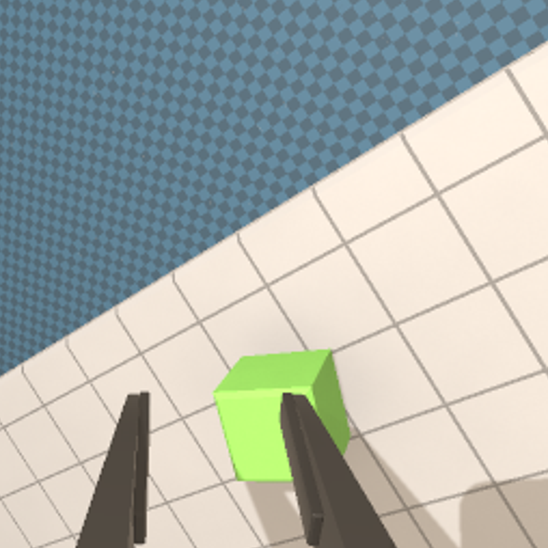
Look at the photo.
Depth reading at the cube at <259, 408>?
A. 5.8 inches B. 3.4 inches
A.
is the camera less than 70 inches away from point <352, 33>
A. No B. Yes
B.
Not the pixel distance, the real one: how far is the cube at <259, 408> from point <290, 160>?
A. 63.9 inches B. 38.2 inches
B.
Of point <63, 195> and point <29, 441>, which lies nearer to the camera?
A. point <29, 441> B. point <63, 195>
A.
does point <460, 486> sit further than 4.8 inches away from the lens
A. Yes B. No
A.
